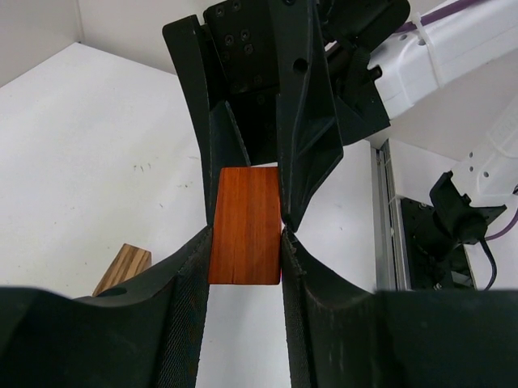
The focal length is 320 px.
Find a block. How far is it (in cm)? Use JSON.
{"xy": [247, 220], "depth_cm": 14.3}
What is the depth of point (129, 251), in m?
0.318
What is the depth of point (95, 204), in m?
0.445
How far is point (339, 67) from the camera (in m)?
0.262
